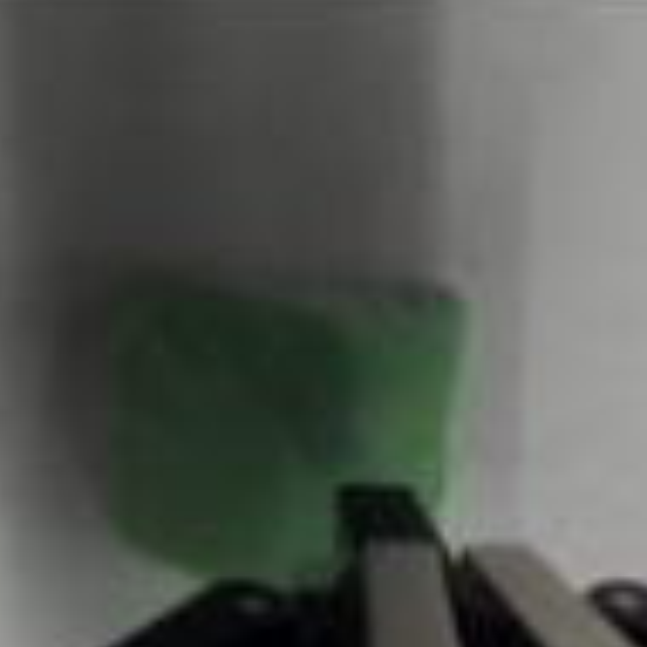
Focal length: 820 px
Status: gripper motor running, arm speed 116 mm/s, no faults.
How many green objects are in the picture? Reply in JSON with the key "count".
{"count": 1}
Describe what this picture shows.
A blurry, roughly square green object lies on a pale grey surface in shadow, with black and grey gripper parts at the bottom edge.
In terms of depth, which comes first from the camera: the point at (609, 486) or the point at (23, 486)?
The point at (23, 486) is nearer the lens.
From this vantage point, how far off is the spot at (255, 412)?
It's roughly 19.3 centimetres from the lens.
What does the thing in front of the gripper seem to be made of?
It looks like it is made of soft fabric, though the blur makes it hard to be certain.
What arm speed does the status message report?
116 mm/s
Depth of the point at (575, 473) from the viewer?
26.5 centimetres, roughly.
